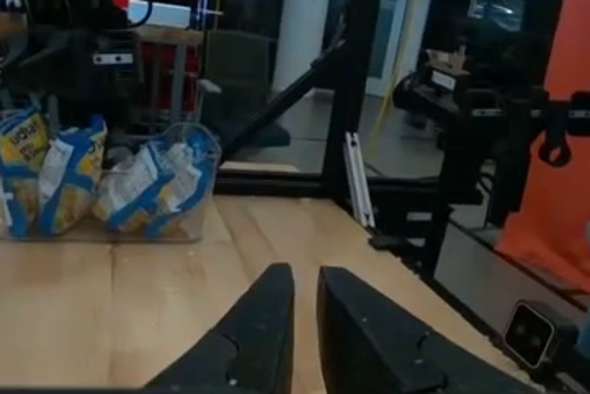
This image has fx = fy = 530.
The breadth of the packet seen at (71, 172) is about 5.8cm.
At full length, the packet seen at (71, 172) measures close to 11.3cm.
